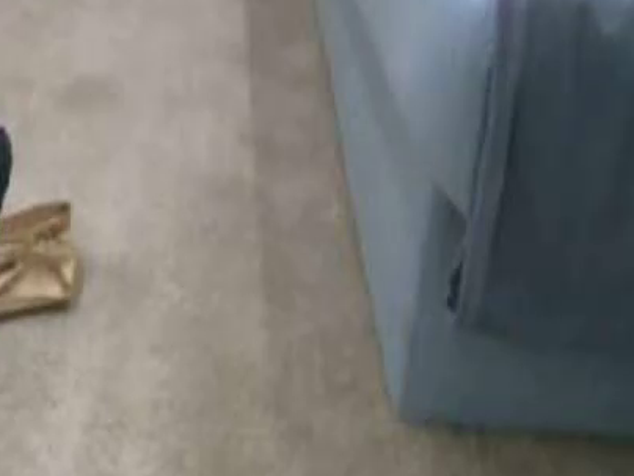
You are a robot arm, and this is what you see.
Of the two, the spot at 176,294 and the spot at 498,148, the one nearest the camera is the spot at 498,148.
Out of the spot at 480,439 and the spot at 499,322, the one further from the camera is the spot at 480,439.
Seen from the camera, the spot at 515,236 lies at a depth of 48.0cm.
